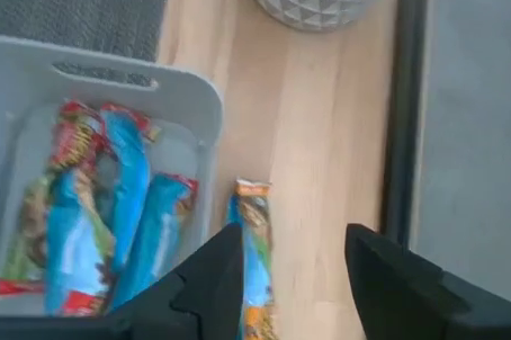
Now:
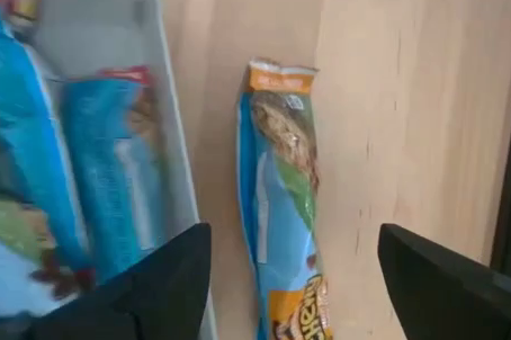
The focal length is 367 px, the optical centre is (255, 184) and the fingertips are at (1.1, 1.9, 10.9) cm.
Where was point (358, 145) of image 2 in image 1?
[294, 228]
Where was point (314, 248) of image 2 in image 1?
[270, 283]
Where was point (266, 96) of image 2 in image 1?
[245, 198]
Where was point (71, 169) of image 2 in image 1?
[139, 221]
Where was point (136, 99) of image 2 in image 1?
[185, 197]
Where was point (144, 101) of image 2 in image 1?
[188, 200]
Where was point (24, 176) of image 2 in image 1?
[115, 217]
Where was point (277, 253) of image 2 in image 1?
[250, 283]
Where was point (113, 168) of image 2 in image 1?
[157, 227]
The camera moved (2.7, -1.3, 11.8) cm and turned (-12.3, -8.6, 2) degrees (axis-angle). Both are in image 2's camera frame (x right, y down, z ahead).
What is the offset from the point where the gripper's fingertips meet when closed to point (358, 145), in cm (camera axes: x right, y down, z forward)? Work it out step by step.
In image 1: (294, 228)
Lens distortion: small
With the camera's turn undone = (294, 228) rotated by (12.3, 8.6, -2) degrees = (351, 146)
Shift in x = 351 - 358 = -7 px, too small to triangulate
Estimated depth ≈ 16.6 cm
Right of the camera = (x - centre x) × depth / focal length = (358 - 255) × 16.6 / 367 = 4.7 cm
Down from the camera = (y - centre y) × depth / focal length = (145 - 184) × 16.6 / 367 = -1.8 cm
Offset = (right, down, depth) - fingertips = (4.7, -1.8, 16.6) - (1.1, 1.9, 10.9) = (3.6, -3.7, 5.7) cm
Between the fingers? no
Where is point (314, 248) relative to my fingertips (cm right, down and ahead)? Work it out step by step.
In image 1: (270, 283)
Lens distortion: small
With the camera's turn undone = (270, 283) rotated by (12.3, 8.6, -2) degrees = (327, 201)
Shift in y = 201 - 248 = -47 px
Pixels from centre = 201 - 184 = 17 px
Depth = (focal length × move down - pixels from centre × move ahead) / shift = (367 × (-1.3) - 17 × 11.8) / (-47) = (-477.1 - 200.6) / (-47) = -677.7 / (-47) = 14.4 cm
Right of the camera = (x - centre x) × depth / focal length = (314 - 255) × 14.4 / 367 = 2.3 cm
Down from the camera = (y - centre y) × depth / focal length = (248 - 184) × 14.4 / 367 = 2.5 cm
Offset = (right, down, depth) - fingertips = (2.3, 2.5, 14.4) - (1.1, 1.9, 10.9) = (1.2, 0.6, 3.5) cm
Between the fingers? no
